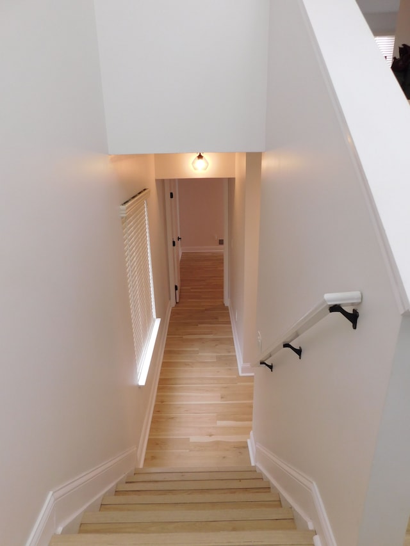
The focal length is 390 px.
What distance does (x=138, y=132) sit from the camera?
7.50 feet

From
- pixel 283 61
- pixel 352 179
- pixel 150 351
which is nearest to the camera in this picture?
pixel 352 179

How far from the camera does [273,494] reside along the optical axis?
85.7 inches

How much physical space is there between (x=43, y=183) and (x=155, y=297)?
318cm

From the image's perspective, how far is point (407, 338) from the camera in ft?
2.74

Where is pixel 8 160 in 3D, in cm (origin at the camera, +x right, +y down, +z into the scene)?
(-58, -33, 114)

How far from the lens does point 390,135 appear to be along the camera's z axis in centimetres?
104

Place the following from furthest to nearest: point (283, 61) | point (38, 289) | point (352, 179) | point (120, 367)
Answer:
point (120, 367)
point (283, 61)
point (38, 289)
point (352, 179)

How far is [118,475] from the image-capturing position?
2551 millimetres

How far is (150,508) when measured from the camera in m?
2.09

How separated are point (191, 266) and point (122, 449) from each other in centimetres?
558

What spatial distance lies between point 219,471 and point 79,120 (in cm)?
251

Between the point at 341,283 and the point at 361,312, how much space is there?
0.52 ft

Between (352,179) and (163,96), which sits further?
(163,96)

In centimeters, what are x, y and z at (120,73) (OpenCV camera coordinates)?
(-47, -112, 218)

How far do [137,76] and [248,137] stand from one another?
2.36 feet

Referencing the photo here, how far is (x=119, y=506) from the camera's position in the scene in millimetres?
2113

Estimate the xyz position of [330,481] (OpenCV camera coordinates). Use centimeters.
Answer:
(43, 72, 133)

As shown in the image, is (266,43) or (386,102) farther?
(266,43)

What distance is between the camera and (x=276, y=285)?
215cm

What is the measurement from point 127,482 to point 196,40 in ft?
9.34

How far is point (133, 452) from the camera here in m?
3.01

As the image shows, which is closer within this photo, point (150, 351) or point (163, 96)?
point (163, 96)
